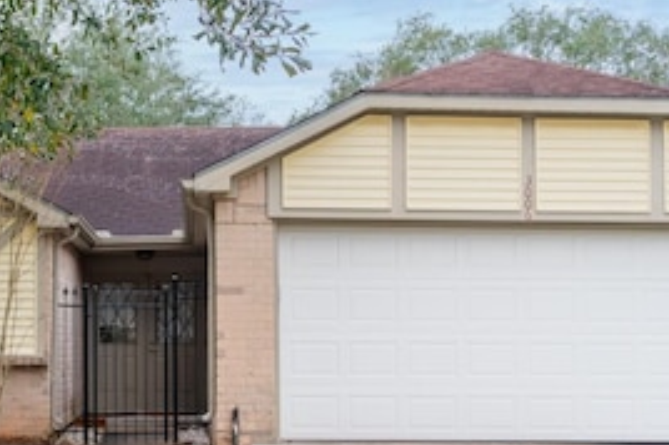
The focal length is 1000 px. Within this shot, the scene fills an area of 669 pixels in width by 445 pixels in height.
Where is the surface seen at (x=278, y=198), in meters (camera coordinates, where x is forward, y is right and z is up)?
(10.18, -0.58, 0.23)

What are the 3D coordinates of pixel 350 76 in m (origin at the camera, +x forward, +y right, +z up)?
(30.77, 0.38, 4.28)

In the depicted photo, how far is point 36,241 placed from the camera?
36.7ft

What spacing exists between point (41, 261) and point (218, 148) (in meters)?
6.93

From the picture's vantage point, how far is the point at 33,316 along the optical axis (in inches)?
436

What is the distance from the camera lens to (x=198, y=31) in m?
7.55

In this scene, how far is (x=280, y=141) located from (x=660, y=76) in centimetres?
2253

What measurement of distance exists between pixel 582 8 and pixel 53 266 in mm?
23758

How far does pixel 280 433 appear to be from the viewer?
10.0 m

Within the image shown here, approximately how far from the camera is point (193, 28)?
7792mm

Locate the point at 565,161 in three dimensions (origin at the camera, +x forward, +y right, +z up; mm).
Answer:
(10806, 2310, 592)

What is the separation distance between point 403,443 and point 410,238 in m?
2.11

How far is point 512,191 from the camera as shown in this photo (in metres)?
10.7

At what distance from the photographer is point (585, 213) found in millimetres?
10761

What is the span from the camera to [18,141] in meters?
8.60

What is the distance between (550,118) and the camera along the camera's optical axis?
10790 mm

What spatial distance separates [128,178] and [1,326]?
553 centimetres
